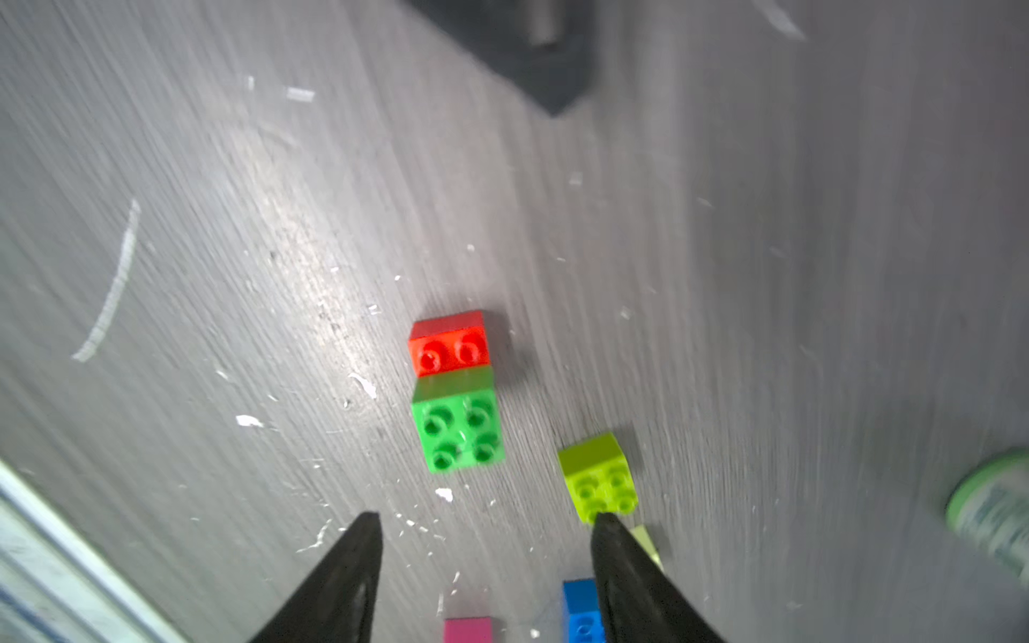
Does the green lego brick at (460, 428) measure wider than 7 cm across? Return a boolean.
false

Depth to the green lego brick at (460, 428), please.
The green lego brick at (460, 428) sits about 141 mm away.

